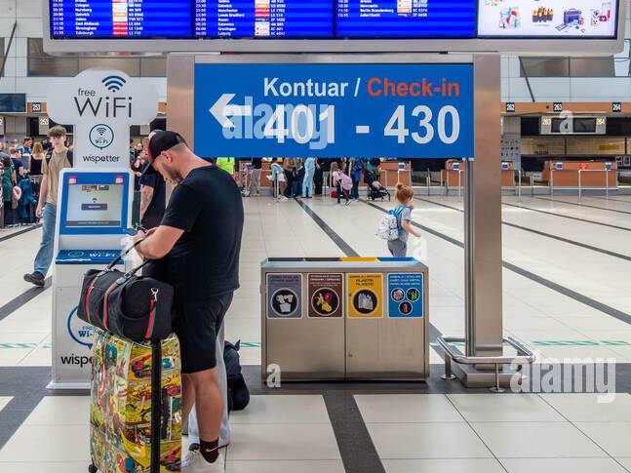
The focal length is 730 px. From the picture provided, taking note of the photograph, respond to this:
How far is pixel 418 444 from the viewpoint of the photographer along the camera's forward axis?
13.3ft

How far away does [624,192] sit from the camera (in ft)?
87.5

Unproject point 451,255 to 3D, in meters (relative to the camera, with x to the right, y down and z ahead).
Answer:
(2.04, 0.26, 11.33)

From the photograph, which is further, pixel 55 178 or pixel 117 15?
pixel 55 178

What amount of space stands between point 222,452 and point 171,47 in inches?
99.6

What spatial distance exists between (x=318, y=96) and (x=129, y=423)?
245 cm

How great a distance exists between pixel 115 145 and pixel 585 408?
3515 millimetres

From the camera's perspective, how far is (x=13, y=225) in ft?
49.0

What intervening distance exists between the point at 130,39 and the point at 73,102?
2.36 feet

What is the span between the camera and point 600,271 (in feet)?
32.2

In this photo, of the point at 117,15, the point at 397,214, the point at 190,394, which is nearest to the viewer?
the point at 190,394

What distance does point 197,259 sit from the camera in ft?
11.3

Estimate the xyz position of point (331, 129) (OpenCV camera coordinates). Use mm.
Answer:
(99, -715, 4819)

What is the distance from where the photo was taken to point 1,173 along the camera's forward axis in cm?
1368

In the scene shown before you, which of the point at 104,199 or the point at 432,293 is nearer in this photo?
the point at 104,199

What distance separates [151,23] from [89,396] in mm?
2472

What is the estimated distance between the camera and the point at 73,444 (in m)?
3.97

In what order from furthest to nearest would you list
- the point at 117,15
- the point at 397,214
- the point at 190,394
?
the point at 397,214
the point at 117,15
the point at 190,394

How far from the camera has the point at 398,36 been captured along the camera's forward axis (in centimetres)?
484

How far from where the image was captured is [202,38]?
15.5 ft

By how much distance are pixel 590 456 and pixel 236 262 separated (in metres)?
2.06

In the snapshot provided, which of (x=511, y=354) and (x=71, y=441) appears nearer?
(x=71, y=441)

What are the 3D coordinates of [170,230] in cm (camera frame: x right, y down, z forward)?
(-67, -3, 334)
